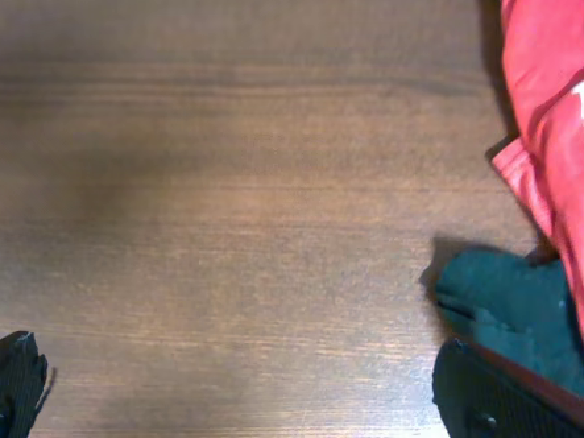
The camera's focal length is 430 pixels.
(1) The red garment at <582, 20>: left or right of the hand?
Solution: right
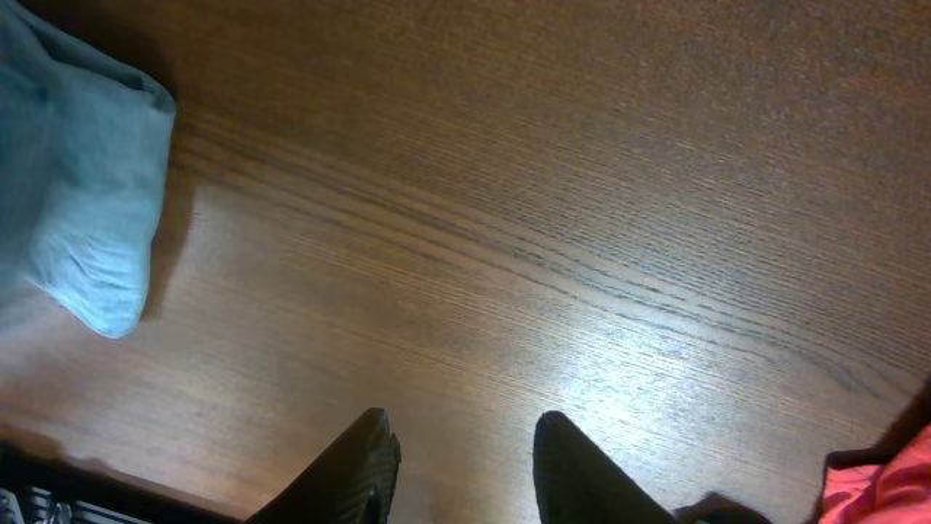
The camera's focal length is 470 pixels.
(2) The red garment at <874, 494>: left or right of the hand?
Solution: right
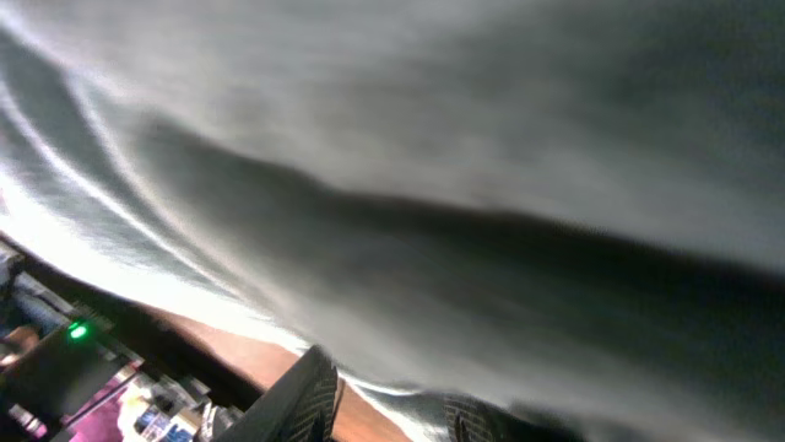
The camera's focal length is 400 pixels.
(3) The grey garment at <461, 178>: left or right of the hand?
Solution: right
